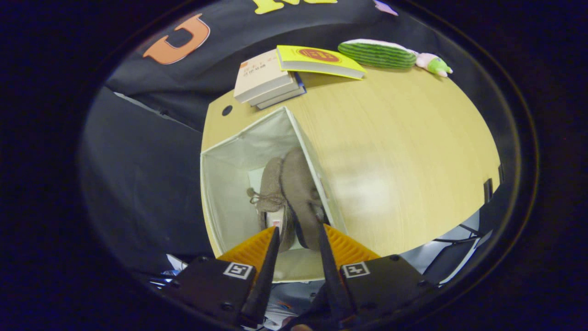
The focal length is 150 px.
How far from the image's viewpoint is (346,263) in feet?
0.245

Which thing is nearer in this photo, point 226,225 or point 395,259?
point 395,259

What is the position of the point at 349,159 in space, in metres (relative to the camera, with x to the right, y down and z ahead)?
(0.117, -0.033, 0.337)

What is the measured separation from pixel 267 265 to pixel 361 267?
58mm

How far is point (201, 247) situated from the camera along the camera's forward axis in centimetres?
71.3

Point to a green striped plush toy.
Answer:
(379, 54)

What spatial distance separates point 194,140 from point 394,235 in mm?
1098

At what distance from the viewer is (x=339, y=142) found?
354mm

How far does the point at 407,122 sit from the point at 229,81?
0.762 metres

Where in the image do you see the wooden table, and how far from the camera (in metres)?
[395, 151], 0.301 metres

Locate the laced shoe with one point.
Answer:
(270,184)

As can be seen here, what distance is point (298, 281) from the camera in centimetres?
14.1

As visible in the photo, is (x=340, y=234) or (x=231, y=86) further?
(x=231, y=86)

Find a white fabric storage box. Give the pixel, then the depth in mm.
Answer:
[220,193], 266 mm

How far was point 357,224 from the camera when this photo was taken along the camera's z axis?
29.8 cm

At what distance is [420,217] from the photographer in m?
0.244

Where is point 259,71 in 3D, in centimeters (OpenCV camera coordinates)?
(-11.8, -34.2, 34.5)

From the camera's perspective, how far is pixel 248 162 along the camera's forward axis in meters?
0.335

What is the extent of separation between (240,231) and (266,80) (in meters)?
0.416

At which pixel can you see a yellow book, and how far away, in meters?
(321, 62), 0.294 meters

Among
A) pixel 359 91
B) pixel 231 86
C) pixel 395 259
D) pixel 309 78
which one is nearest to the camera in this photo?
pixel 395 259

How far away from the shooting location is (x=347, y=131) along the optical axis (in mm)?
354
